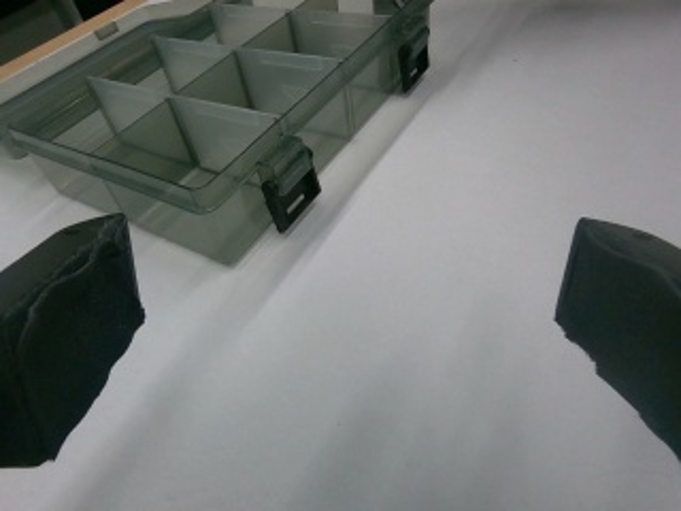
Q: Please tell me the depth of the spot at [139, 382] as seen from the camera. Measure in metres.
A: 0.153 metres
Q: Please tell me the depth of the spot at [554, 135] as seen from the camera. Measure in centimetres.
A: 22.0 centimetres
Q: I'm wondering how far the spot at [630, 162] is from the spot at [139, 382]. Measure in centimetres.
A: 21.4 centimetres
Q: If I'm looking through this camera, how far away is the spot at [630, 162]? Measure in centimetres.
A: 20.1 centimetres
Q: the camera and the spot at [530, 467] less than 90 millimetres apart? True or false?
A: false
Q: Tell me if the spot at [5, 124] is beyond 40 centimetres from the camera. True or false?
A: false
